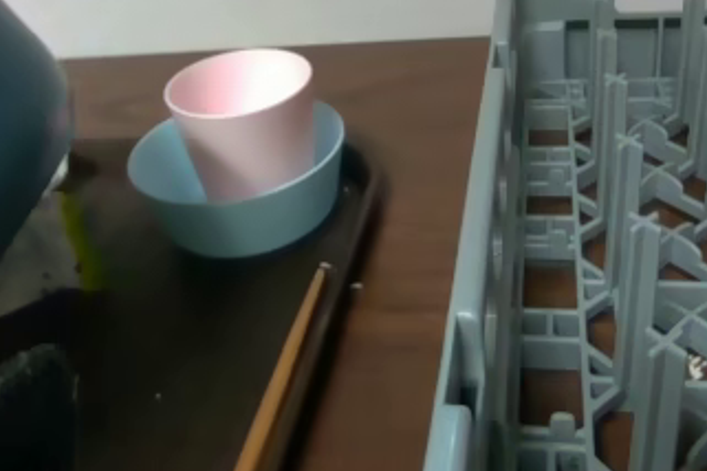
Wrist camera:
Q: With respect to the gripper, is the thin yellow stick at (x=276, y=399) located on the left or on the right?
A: left
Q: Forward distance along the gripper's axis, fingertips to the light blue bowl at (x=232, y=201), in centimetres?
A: ~23.4 centimetres
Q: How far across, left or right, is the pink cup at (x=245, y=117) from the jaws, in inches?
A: left 3.2 inches
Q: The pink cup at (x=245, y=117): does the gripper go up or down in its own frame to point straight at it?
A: down
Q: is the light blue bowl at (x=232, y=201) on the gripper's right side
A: no
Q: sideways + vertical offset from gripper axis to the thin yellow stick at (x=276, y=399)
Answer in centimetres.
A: left 5.6 centimetres, then down 14.4 centimetres
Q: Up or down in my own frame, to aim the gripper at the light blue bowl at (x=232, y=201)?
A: down
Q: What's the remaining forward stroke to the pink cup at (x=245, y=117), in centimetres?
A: ~24.2 centimetres
